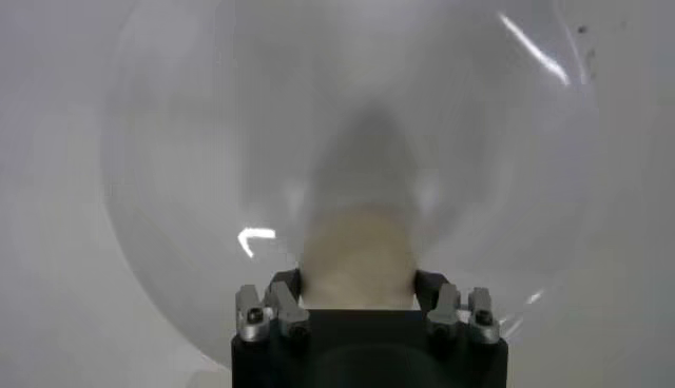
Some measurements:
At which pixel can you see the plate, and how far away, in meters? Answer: (348, 137), 0.231 meters
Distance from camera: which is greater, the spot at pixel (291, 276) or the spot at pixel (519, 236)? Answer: The spot at pixel (519, 236).
